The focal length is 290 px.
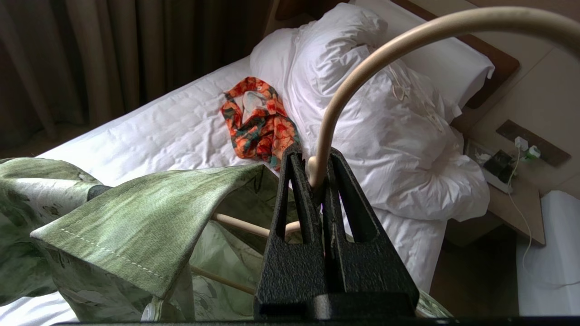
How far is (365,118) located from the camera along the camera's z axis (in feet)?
3.20

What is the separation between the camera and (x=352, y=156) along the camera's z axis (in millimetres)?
1002

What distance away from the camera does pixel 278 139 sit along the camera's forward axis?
3.383 ft

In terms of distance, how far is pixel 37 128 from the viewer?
1605mm

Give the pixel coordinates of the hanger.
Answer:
(386, 58)

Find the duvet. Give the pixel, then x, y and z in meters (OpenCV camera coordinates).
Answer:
[390,131], at (0.338, -0.108, 0.995)

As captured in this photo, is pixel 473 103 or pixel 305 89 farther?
pixel 473 103

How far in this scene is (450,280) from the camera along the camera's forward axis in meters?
1.71

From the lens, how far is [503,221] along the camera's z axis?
140.1 cm

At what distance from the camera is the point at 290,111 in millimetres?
1122

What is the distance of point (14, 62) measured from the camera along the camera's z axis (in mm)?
1325

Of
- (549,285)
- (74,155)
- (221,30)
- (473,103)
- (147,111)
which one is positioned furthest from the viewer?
(221,30)

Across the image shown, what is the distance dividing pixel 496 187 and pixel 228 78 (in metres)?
1.48

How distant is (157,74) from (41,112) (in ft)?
2.02

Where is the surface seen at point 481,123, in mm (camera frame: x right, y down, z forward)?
(1067, -222, 1622)

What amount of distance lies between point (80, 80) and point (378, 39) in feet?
5.17

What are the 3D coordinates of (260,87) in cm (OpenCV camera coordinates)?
(-12.5, -30.7, 118.4)

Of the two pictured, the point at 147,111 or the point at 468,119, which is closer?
the point at 147,111

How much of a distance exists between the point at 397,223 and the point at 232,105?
77.3cm
